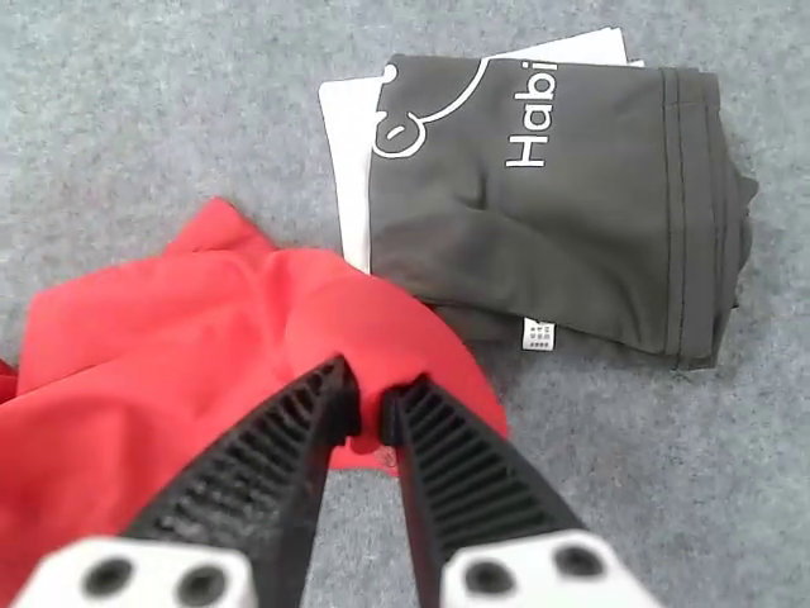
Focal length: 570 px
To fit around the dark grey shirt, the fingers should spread 180 millimetres.
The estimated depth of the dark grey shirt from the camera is 277 millimetres.
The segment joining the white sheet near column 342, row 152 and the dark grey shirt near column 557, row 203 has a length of 115 millimetres.
